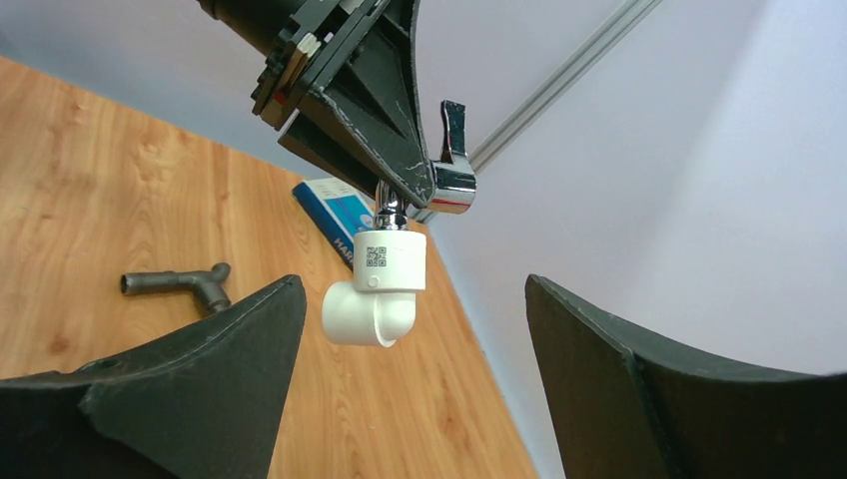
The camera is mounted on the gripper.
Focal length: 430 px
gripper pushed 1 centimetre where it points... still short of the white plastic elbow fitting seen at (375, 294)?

Yes

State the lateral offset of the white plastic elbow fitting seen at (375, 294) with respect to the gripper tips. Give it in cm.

Left: 1.6 centimetres

